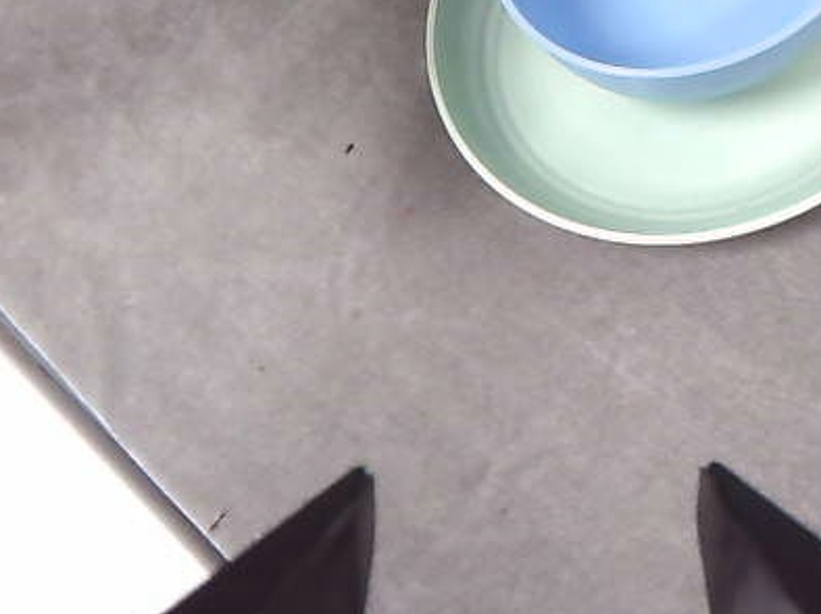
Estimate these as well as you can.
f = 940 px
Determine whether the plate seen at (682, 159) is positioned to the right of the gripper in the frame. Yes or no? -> yes
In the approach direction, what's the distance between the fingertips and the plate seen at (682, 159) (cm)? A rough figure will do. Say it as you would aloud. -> twenty-three centimetres
